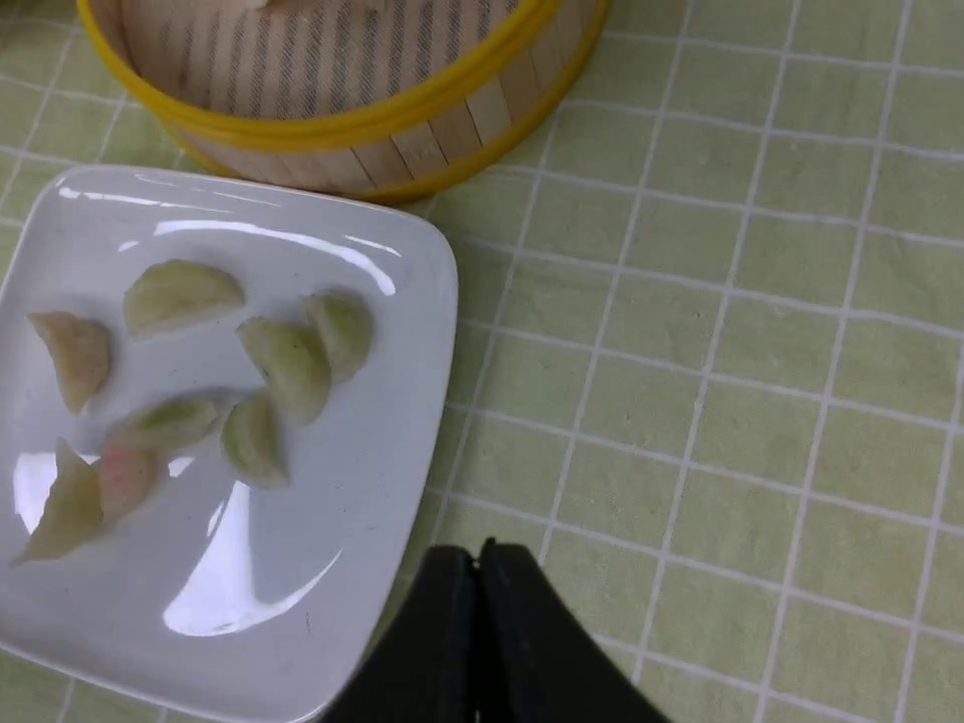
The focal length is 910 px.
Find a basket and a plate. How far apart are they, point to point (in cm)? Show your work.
Basket: pixel (298, 66), depth ≈ 45.2 cm
Plate: pixel (209, 611), depth ≈ 40.8 cm
Offset in the image plane ≈ 26.0 cm
Depth offset = 45.2 − 40.8 = 4.4 cm
Straight-line distance = √(offset in the image plane² + depth offset²) = √(26.0² + 4.4²) = 26.4 cm
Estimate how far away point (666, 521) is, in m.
0.380
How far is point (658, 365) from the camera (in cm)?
39.8
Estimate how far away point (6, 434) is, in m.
0.455
